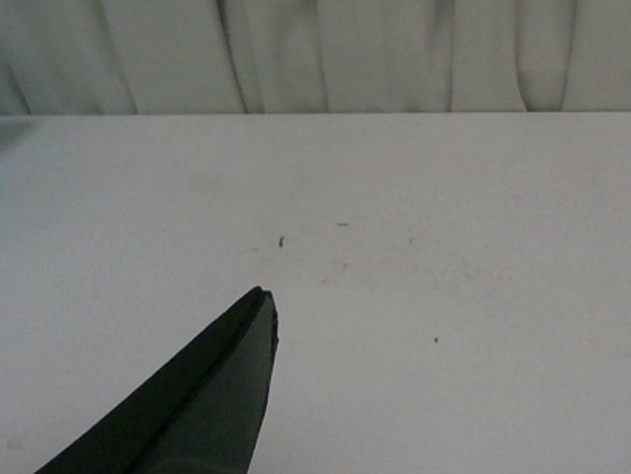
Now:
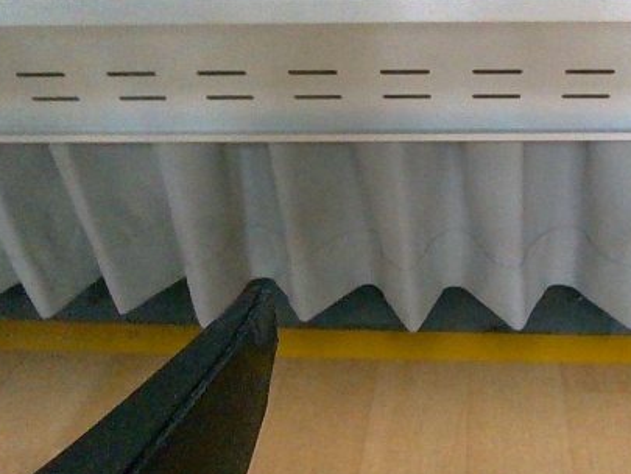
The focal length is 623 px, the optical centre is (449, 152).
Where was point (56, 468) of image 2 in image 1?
on the gripper
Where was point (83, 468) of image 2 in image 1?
on the gripper
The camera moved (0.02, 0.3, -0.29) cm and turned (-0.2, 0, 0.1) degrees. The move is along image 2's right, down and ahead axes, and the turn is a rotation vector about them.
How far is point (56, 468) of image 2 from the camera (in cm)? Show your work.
Match in image 1: it moves with the camera, so can't triangulate
Depth ≈ 6.5 cm
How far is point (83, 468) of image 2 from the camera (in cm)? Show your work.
Match in image 1: it moves with the camera, so can't triangulate
Depth ≈ 6.4 cm
